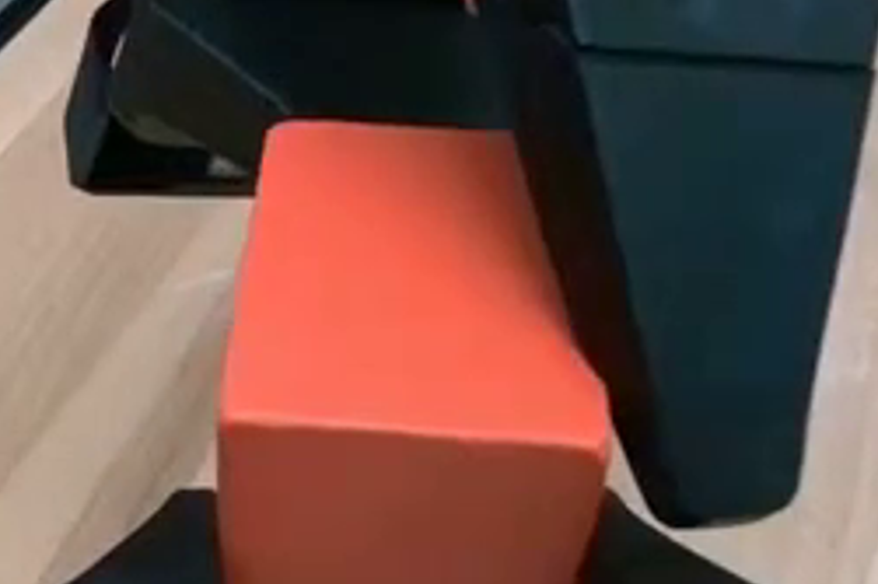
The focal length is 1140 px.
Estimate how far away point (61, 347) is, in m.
0.312
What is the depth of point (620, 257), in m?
0.085
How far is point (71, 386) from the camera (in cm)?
30.1
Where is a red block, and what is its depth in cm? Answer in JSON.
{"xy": [411, 389], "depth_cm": 8.6}
